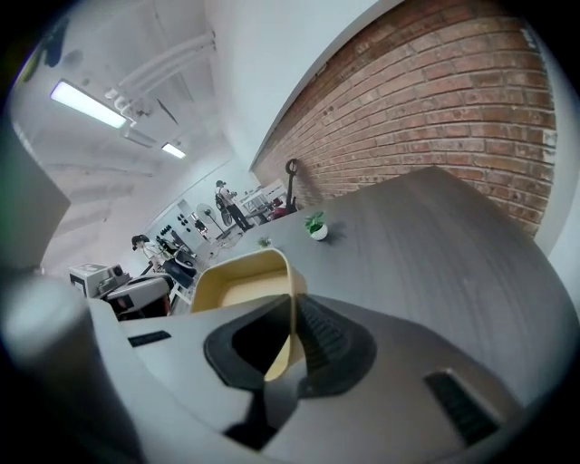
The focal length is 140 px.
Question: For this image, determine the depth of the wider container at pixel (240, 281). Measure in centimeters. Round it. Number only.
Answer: 17

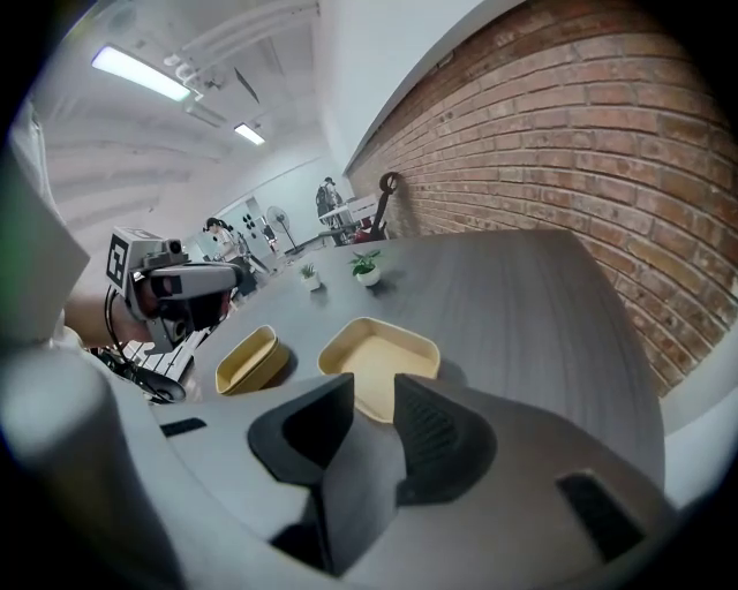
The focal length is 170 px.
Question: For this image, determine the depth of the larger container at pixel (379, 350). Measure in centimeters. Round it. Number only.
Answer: 28

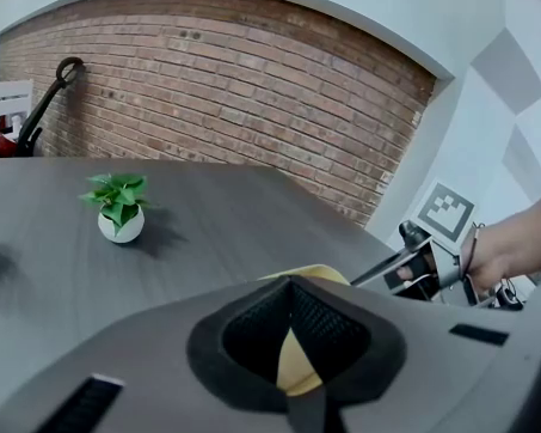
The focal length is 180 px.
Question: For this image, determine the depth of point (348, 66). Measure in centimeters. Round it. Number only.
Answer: 52

